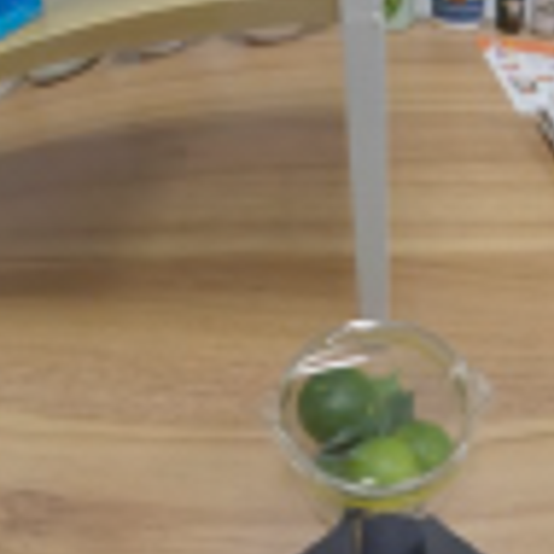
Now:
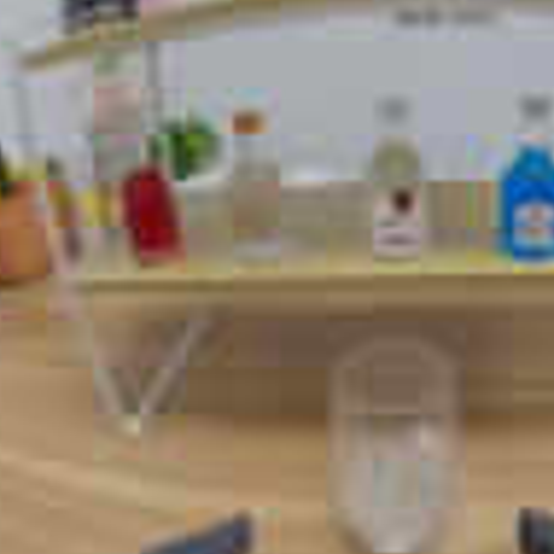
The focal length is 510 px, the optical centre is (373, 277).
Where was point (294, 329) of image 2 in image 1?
out of view
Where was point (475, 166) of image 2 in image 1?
out of view
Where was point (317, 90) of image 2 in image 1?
out of view
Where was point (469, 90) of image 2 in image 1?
out of view
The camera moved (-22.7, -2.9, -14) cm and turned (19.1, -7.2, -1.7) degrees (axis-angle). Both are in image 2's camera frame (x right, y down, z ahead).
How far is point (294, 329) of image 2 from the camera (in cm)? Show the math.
In image 1: out of view, so can't triangulate
Depth by eye ~ 55.3 cm
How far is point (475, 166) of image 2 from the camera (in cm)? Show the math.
In image 1: out of view, so can't triangulate
Depth by eye ~ 208.3 cm
